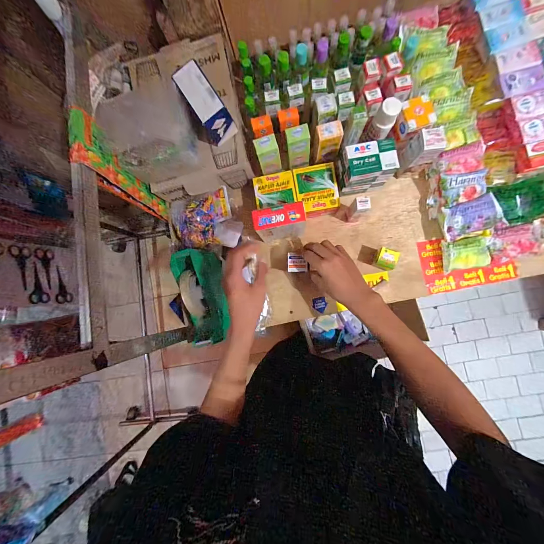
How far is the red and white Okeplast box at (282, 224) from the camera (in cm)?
51.9
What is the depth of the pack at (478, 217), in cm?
50.8
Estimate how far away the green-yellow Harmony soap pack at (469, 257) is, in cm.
52.4
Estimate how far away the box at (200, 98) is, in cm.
47.6
